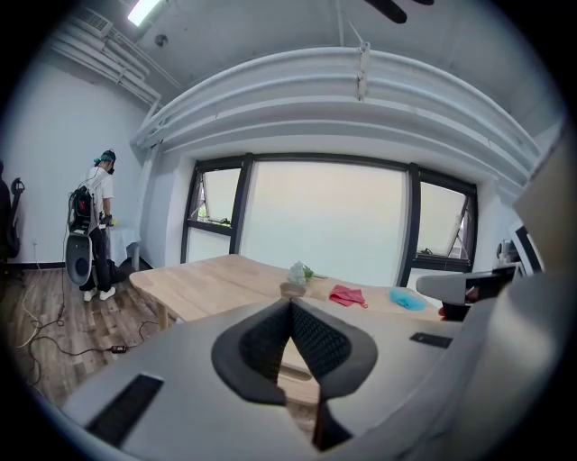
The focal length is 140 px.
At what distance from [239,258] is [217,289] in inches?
18.82

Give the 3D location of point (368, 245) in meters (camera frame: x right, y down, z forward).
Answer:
(0.708, 0.154, 1.087)

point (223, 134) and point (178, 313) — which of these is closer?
point (178, 313)

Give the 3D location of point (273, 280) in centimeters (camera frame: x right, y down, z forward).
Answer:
(-7.3, 27.5, 67.8)

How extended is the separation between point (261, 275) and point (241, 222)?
0.804 metres

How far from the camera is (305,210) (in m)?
1.249

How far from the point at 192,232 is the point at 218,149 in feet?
3.615

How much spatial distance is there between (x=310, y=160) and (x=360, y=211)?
2.197 ft

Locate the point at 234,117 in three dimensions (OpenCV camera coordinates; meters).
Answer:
(-0.503, -1.055, 1.036)

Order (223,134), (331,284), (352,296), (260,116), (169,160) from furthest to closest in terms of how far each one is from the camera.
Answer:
(169,160), (223,134), (260,116), (331,284), (352,296)

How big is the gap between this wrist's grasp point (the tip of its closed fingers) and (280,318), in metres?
0.028

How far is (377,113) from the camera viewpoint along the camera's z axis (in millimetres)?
736

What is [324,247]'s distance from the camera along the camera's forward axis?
1188 millimetres

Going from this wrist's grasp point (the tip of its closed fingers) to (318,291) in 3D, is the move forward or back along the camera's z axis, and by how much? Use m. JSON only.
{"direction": "forward", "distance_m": 0.514}

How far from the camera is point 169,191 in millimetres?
1362

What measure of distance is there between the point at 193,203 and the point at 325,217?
171.1 cm

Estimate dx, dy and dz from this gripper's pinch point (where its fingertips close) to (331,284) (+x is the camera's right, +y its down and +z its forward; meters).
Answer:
(0.244, 0.272, 0.621)

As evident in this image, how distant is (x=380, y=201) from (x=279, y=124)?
44.00 inches

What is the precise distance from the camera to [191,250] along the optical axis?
159.6 cm

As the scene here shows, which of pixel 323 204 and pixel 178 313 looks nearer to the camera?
pixel 178 313

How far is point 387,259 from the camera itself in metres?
1.033

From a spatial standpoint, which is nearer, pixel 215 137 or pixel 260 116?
pixel 260 116

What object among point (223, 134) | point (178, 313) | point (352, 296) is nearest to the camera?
point (178, 313)

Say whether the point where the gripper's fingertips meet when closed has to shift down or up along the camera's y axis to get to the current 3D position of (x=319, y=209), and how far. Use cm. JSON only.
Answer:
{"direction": "up", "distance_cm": 22.3}

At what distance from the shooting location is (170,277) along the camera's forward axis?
0.455m

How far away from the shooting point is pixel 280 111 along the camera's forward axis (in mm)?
937

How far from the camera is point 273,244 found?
1.315m
